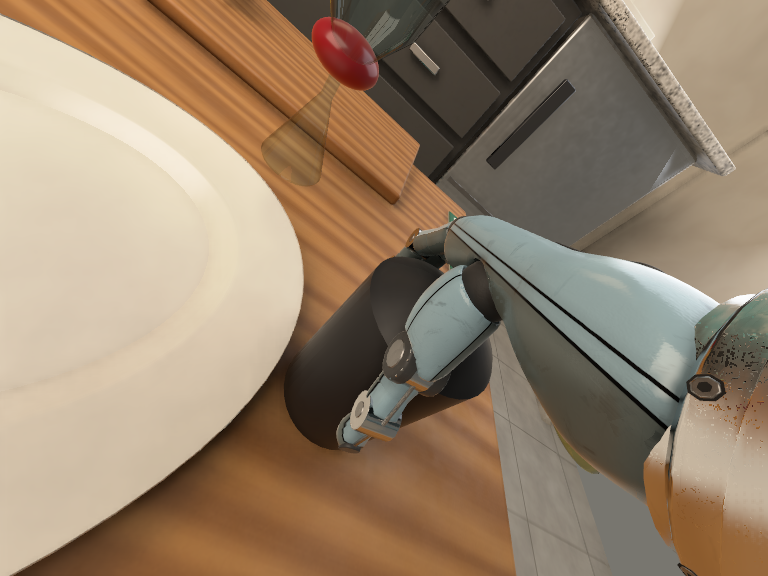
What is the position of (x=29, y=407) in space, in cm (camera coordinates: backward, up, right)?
(-13.6, -5.8, -17.1)

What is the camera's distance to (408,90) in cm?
160.5

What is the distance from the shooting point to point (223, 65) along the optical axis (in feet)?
1.639

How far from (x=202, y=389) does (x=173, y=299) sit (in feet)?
0.265

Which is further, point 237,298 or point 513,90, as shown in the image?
point 513,90

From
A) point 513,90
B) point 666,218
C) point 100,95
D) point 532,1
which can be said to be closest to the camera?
point 100,95

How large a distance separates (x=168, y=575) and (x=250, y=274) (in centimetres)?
19.2

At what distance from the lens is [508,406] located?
73.41 inches

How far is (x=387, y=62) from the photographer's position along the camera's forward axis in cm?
150.8

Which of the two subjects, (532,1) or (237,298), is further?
(532,1)

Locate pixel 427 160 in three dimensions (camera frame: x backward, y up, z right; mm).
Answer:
(-1760, 797, 272)

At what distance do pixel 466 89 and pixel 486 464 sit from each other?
5.821ft

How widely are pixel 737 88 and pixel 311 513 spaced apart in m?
3.263

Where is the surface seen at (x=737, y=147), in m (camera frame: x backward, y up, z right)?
(-2.038, 1.017, 2.559)

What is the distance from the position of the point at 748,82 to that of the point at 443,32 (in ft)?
6.981

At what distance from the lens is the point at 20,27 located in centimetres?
25.0

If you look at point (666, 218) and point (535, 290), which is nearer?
point (535, 290)

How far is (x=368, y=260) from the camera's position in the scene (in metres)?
0.422

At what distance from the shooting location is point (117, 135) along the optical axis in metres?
0.267

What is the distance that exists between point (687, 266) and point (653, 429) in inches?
104.87

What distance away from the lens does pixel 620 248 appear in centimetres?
234.6

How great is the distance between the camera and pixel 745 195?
182.3 cm

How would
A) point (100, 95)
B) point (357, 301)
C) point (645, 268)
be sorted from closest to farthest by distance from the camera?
point (645, 268) → point (357, 301) → point (100, 95)
